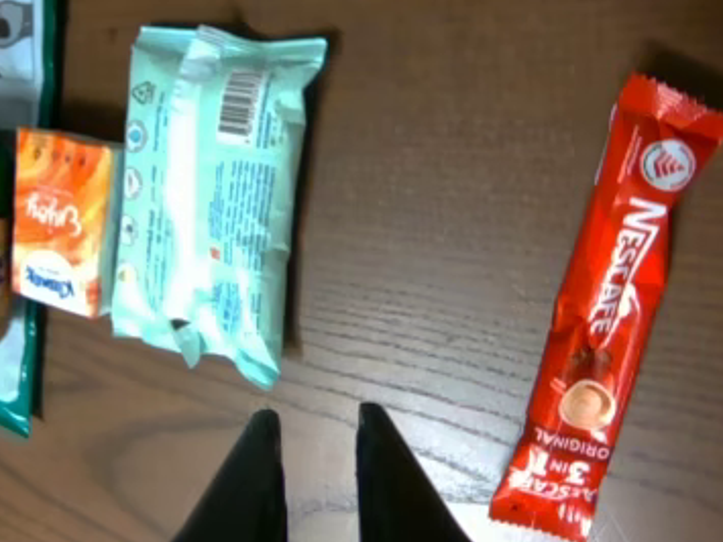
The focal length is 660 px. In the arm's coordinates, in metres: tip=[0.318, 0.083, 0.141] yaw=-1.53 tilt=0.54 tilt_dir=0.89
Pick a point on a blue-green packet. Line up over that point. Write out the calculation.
Blue-green packet: pixel (216, 84)
Spot straight below the gripper: (486, 289)
Offset right in the picture ~ -0.097 m
Offset up in the picture ~ 0.073 m
Picture right, in the arm's axes = (cos(yaw), sin(yaw)) = (cos(-1.53), sin(-1.53)) = (0.041, -0.999)
Picture up, in the arm's axes = (-sin(yaw), cos(yaw)) = (0.999, 0.041)
Move = offset right * picture right + offset up * picture up = -0.097 * (0.041, -0.999) + 0.073 * (0.999, 0.041) = (0.069, 0.100) m
Target = tip + move = (0.318, 0.083) + (0.069, 0.100) = (0.387, 0.183) m
Distance to move = sqrt(0.069**2 + 0.100**2) = 0.121 m
Lined up before the move (within 0.02 m)? 0.121 >= 0.02, so no
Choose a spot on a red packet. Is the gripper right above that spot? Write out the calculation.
Red packet: pixel (669, 133)
Spot straight below the gripper: (486, 289)
Offset right in the picture ~ 0.054 m
Offset up in the picture ~ 0.053 m
Picture right, in the arm's axes = (cos(yaw), sin(yaw)) = (cos(-1.53), sin(-1.53)) = (0.041, -0.999)
Picture up, in the arm's axes = (-sin(yaw), cos(yaw)) = (0.999, 0.041)
Move = offset right * picture right + offset up * picture up = 0.054 * (0.041, -0.999) + 0.053 * (0.999, 0.041) = (0.055, -0.052) m
Target = tip + move = (0.318, 0.083) + (0.055, -0.052) = (0.373, 0.031) m
Distance to move = sqrt(0.055**2 + (-0.052)**2) = 0.076 m
Lined up (within 0.02 m)? 0.076 >= 0.02, so no
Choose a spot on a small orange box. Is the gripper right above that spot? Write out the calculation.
Small orange box: pixel (66, 166)
Spot straight below the gripper: (486, 289)
Offset right in the picture ~ -0.166 m
Offset up in the picture ~ 0.042 m
Picture right, in the arm's axes = (cos(yaw), sin(yaw)) = (cos(-1.53), sin(-1.53)) = (0.041, -0.999)
Picture up, in the arm's axes = (-sin(yaw), cos(yaw)) = (0.999, 0.041)
Move = offset right * picture right + offset up * picture up = -0.166 * (0.041, -0.999) + 0.042 * (0.999, 0.041) = (0.035, 0.168) m
Target = tip + move = (0.318, 0.083) + (0.035, 0.168) = (0.353, 0.251) m
Distance to move = sqrt(0.035**2 + 0.168**2) = 0.172 m
Lined up (within 0.02 m)? 0.172 >= 0.02, so no
